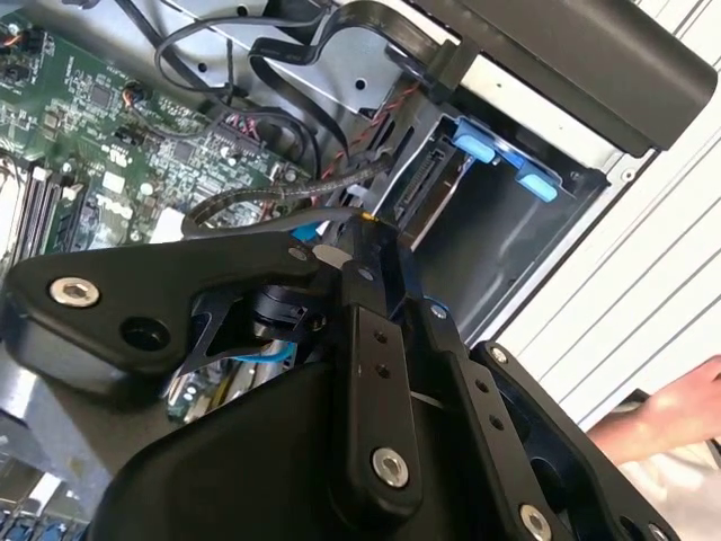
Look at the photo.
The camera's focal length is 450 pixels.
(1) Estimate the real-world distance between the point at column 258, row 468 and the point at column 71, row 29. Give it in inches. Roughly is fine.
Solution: 13 inches
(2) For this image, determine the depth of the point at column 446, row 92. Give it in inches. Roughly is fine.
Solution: 5 inches
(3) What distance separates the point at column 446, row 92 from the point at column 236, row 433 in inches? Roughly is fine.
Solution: 4 inches
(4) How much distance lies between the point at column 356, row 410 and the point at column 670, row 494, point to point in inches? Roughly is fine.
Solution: 31 inches
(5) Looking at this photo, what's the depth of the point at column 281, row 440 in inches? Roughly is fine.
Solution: 3 inches
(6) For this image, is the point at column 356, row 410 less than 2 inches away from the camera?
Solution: no
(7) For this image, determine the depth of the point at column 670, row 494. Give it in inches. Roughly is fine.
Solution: 25 inches
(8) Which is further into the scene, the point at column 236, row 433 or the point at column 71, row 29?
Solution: the point at column 71, row 29
